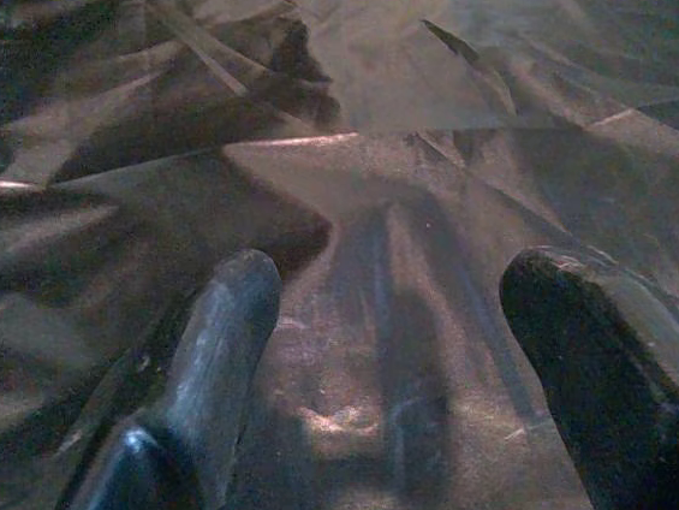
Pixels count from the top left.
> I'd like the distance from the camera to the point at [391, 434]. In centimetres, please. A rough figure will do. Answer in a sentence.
Its depth is about 13 cm.
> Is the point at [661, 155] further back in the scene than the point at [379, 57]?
No
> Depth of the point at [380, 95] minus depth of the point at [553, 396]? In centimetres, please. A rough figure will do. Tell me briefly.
Around 12 cm deeper.
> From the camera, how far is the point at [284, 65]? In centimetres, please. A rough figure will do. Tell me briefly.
Depth: 21 cm.
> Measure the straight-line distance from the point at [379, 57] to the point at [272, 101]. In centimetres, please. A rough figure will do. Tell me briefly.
About 6 cm, straight-line.
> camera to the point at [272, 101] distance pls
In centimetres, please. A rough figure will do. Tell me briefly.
Close to 19 cm.
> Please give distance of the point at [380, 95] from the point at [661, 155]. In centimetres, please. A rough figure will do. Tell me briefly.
~11 cm
